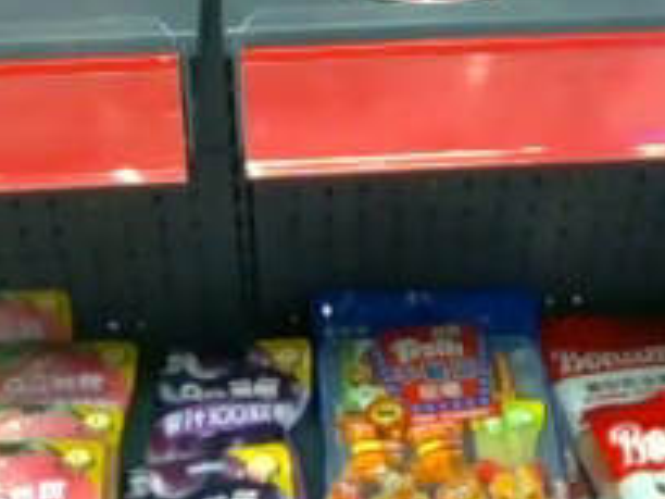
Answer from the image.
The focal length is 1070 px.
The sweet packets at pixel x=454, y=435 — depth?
68.5 centimetres
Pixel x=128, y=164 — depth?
33.0 centimetres
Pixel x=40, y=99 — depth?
32.4 centimetres
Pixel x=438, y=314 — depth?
75.5 centimetres
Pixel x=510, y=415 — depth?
69.8 centimetres
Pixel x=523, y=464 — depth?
67.0 centimetres
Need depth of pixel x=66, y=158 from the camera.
32.9 centimetres
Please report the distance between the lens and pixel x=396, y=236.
76.1 centimetres
